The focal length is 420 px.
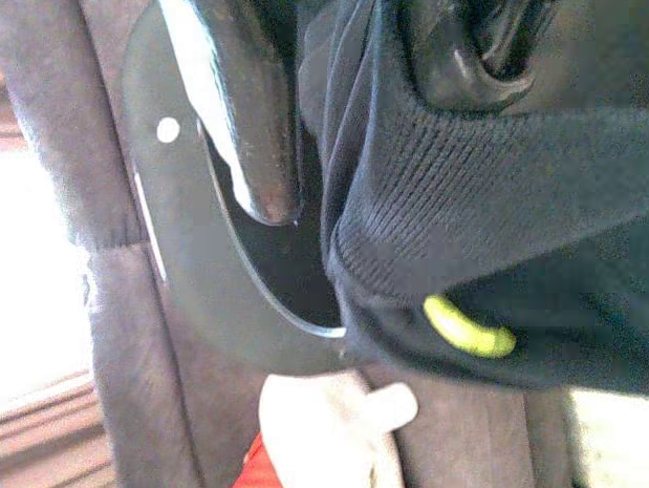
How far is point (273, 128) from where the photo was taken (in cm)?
6.7

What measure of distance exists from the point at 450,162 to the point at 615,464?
92.2 centimetres

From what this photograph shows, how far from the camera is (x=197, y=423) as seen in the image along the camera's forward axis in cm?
91.2

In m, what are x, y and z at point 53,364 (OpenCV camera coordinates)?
(-0.678, 0.302, 1.042)

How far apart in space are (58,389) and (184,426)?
1.175 ft

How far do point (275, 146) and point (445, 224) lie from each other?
0.030m

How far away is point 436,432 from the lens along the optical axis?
572mm

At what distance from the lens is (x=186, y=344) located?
0.907 m

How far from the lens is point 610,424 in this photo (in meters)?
0.725

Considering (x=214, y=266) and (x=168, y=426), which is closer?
(x=214, y=266)

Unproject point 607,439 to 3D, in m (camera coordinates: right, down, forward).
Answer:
(0.491, 0.339, 0.715)

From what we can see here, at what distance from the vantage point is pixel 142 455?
0.911m

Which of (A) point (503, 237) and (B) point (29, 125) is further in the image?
(B) point (29, 125)

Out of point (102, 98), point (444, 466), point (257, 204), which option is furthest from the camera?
point (102, 98)

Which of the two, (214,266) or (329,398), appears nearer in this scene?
(214,266)

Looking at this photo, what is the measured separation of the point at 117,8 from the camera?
2.816 feet

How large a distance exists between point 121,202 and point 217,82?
93.0 cm

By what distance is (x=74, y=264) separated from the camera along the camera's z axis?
2.981ft

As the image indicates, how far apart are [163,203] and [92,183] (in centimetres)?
59.9

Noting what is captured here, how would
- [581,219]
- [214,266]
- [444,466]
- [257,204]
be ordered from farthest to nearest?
1. [444,466]
2. [214,266]
3. [257,204]
4. [581,219]

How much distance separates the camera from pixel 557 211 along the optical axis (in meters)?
0.060

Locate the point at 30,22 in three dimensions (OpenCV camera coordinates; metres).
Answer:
(-0.598, -0.451, 0.857)

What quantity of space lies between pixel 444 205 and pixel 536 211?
0.043 feet
